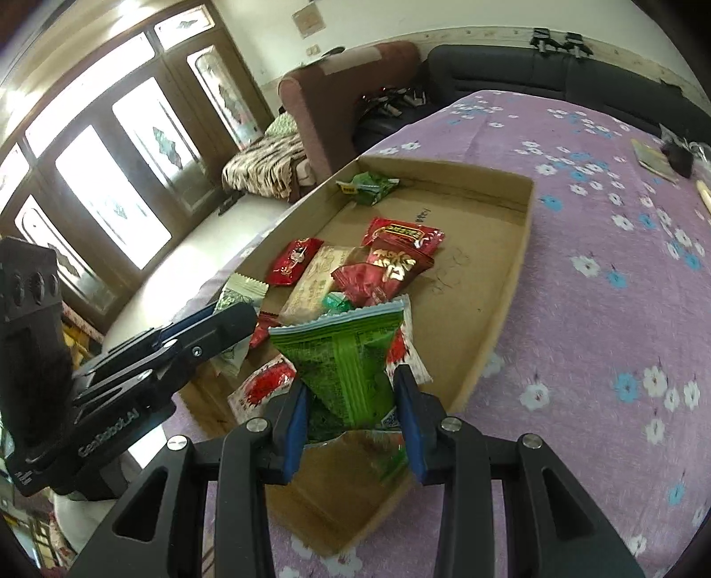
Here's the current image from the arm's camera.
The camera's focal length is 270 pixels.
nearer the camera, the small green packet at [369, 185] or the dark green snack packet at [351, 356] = dark green snack packet
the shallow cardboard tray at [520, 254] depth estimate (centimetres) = 14.9
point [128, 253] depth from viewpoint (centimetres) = 207.7
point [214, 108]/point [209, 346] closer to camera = point [209, 346]
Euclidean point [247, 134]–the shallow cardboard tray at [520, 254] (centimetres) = 332.4
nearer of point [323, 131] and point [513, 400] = point [513, 400]
